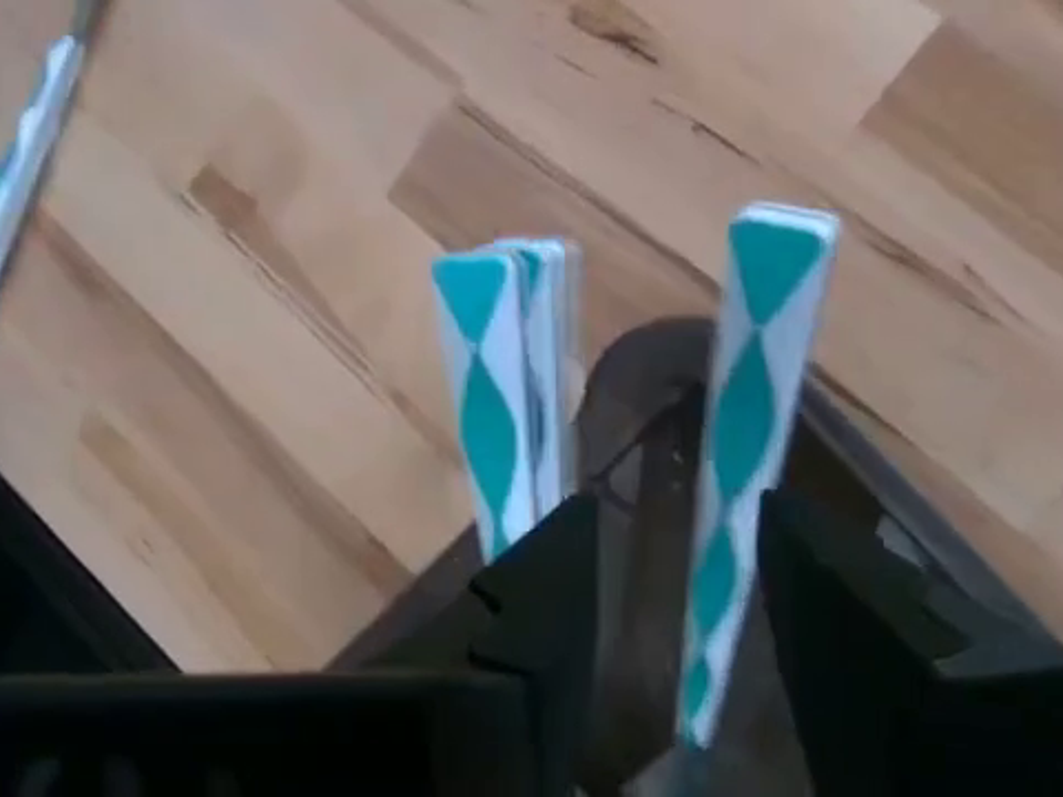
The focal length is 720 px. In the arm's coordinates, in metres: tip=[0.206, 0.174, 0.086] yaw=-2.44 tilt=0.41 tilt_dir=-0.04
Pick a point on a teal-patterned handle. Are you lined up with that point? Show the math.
Teal-patterned handle: at (734, 443)
Going straight down, the gripper lands at: (700, 500)
Gap right in the picture ≈ 0.006 m
Gap up in the picture ≈ 0.010 m
Picture right, in the arm's axes = (cos(yaw), sin(yaw)) = (cos(-2.44), sin(-2.44)) = (-0.764, -0.645)
Picture up, in the arm's axes = (-sin(yaw), cos(yaw)) = (0.645, -0.764)
Move = gap right × picture right + gap up × picture up = 0.006 × (-0.764, -0.645) + 0.010 × (0.645, -0.764) = (0.002, -0.012) m
Target = tip + move = (0.206, 0.174) + (0.002, -0.012) = (0.208, 0.162) m
Distance to move = √(0.002² + (-0.012)²) = 0.012 m
Lined up (within 0.02 m)? 0.012 < 0.02, so yes
